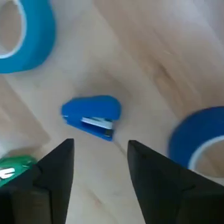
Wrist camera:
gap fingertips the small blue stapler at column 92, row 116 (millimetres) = 31
